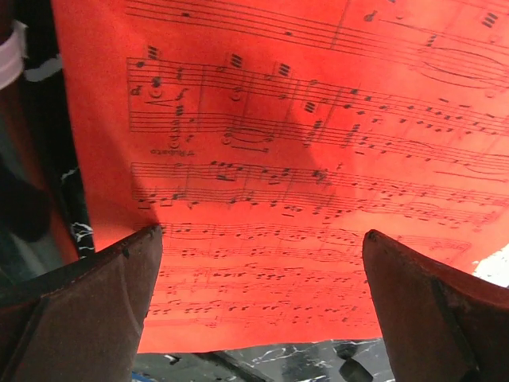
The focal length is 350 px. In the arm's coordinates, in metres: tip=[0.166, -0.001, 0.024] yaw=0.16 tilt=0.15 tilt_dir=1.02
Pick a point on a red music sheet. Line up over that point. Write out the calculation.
Red music sheet: at (292, 123)
Where the gripper would land: (258, 221)
Gap right in the image ≈ 0.011 m
Gap up in the image ≈ 0.051 m
Image right, in the arm's axes = (cos(yaw), sin(yaw)) = (cos(0.16), sin(0.16)) = (0.987, 0.159)
Image up, in the arm's axes = (-sin(yaw), cos(yaw)) = (-0.159, 0.987)
Move = gap right · image right + gap up · image up = 0.011 · (0.987, 0.159) + 0.051 · (-0.159, 0.987) = (0.003, 0.052) m
Target = tip + move = (0.166, -0.001) + (0.003, 0.052) = (0.169, 0.051) m
Length of the move = √(0.003² + 0.052²) = 0.052 m
Lined up already (within 0.02 m)? 0.052 ≥ 0.02, so no
